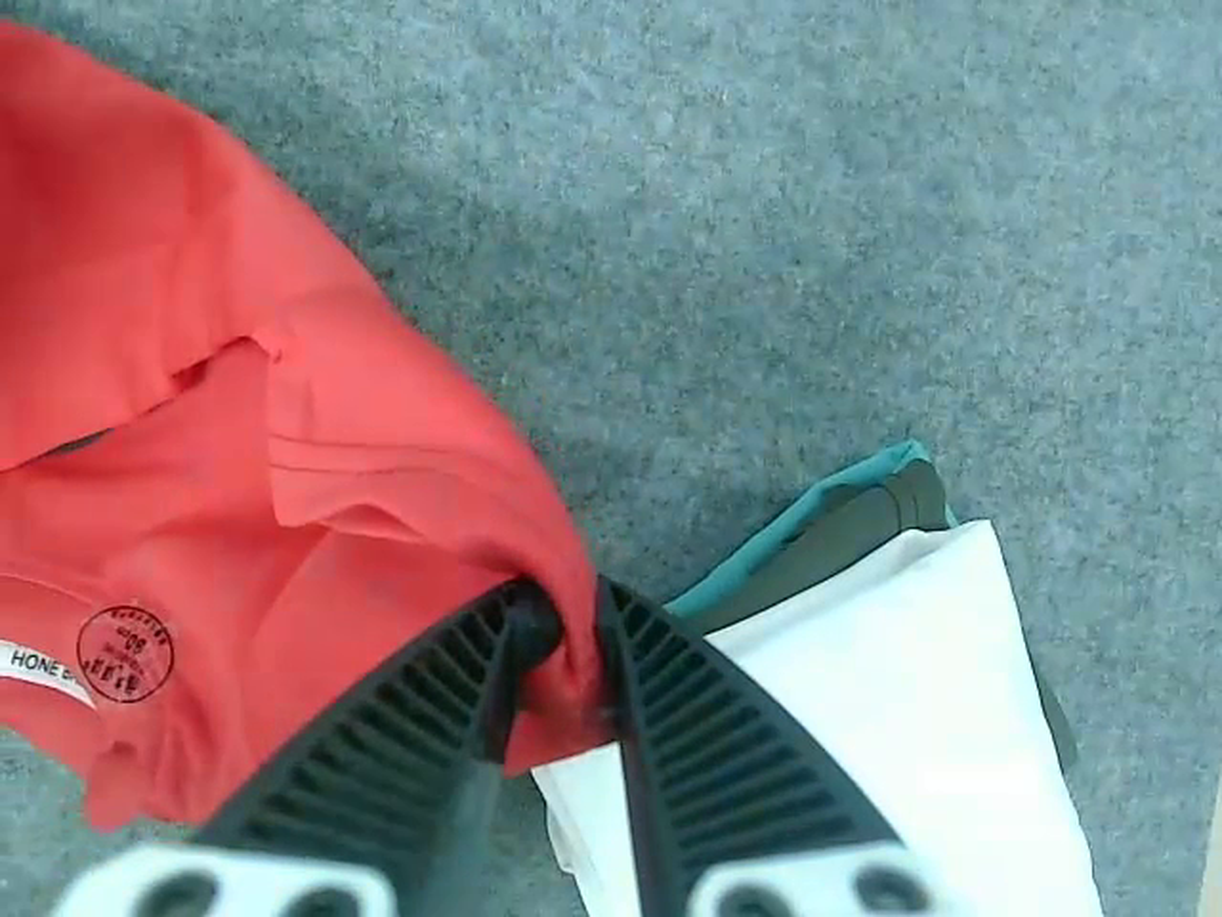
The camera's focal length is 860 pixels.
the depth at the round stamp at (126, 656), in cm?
20.8 cm.
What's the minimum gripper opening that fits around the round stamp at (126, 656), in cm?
2.4 cm.
